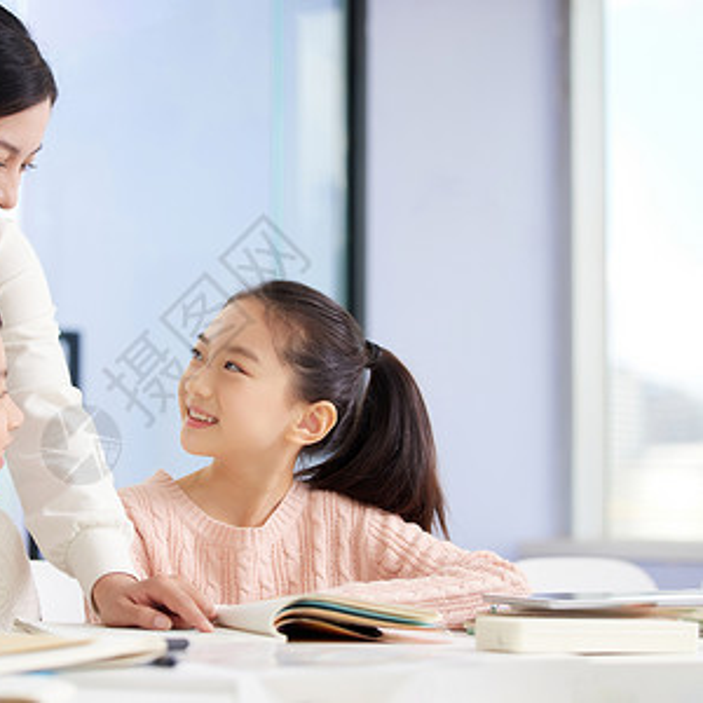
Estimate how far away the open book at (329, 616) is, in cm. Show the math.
Edge pixels: (216, 616), (439, 621)
Physical size ≈ 18.1 cm
Size in pixels = √((439 − 216)² + (621 − 616)²) = 223 px
Focal length ≈ 3050 px
Depth = focal length × physical size / size in pixels = 3050 × 18.1 / 223 = 247.6 cm
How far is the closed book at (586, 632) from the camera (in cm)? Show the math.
Edge pixels: (474, 633), (699, 638)
Physical size ≈ 17.6 cm
Size in pixels = √((699 − 474)² + (638 − 633)²) = 225 px
Depth = focal length × physical size / size in pixels = 3050 × 17.6 / 225 = 238.6 cm
